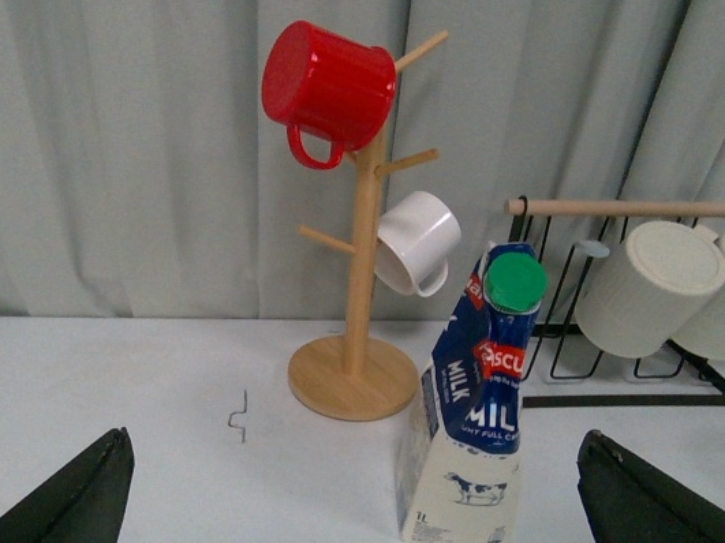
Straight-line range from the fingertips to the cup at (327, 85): 29.7 cm.
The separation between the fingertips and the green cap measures 20.9 cm.
